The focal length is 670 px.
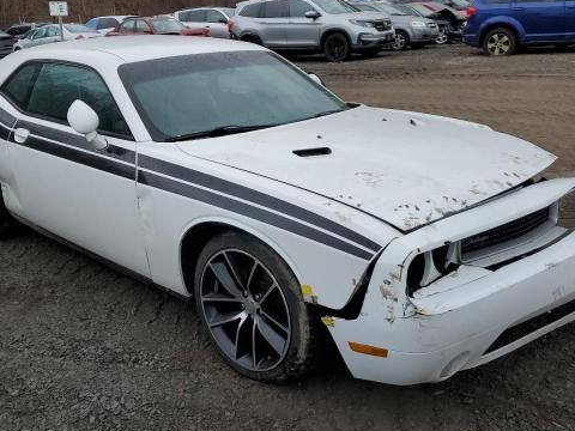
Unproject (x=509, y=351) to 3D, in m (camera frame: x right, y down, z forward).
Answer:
(0.93, 0.57, 2.85)

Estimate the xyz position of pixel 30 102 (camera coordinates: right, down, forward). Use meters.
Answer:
(-1.71, -0.75, 4.41)

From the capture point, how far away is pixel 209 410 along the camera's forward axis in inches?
119

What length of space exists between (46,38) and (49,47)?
2035cm

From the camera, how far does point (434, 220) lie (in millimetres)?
2694

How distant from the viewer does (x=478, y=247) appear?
2.97 m

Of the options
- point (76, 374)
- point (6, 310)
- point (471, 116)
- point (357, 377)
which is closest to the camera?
point (357, 377)

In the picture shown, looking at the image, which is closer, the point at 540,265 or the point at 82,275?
the point at 540,265

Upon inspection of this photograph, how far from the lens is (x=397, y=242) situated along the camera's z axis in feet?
8.40

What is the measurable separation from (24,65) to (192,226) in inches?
89.1

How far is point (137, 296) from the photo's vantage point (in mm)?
4142

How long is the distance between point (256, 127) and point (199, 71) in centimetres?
59

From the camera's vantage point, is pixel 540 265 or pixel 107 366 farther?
pixel 107 366

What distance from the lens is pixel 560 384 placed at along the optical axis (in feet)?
10.0

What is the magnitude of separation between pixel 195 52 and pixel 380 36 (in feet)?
42.3

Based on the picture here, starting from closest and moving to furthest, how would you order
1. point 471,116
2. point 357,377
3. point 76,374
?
1. point 357,377
2. point 76,374
3. point 471,116

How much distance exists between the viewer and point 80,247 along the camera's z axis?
13.5 feet

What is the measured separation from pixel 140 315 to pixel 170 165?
3.47 feet

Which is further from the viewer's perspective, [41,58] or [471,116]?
[471,116]

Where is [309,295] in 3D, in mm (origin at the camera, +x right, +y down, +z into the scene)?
(91, 330, 2793)

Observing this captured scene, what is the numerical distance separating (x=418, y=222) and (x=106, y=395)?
66.0 inches

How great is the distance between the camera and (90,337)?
3.69m

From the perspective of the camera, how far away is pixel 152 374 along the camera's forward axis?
332 centimetres
